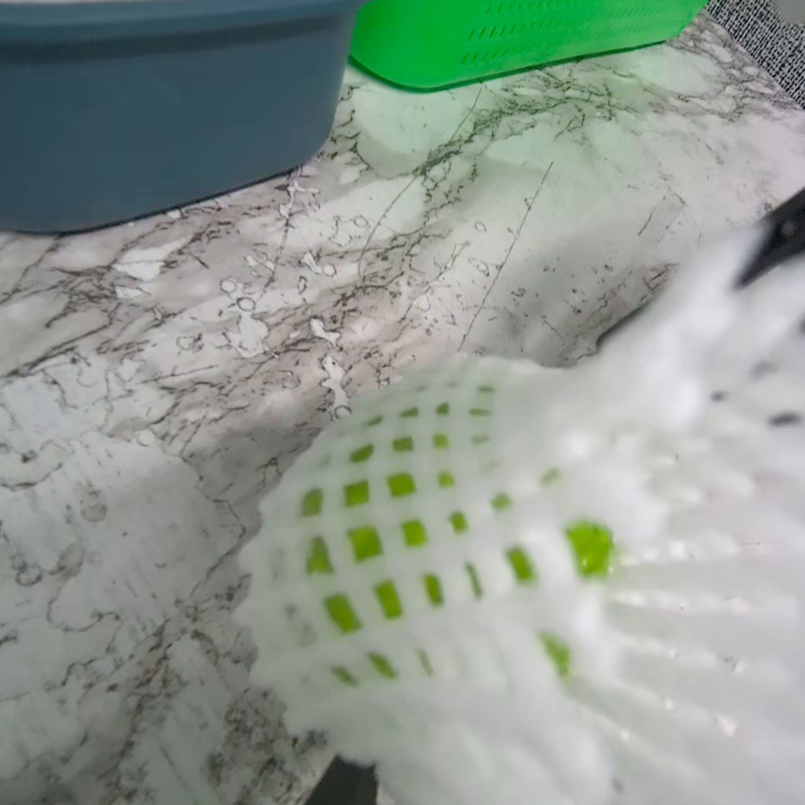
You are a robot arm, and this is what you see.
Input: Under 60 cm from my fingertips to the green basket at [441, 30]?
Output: yes
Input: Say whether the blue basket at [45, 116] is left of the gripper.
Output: yes
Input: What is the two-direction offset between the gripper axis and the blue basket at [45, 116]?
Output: 9.9 cm to the left; 9.9 cm up
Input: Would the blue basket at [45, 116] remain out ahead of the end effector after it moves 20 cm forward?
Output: no
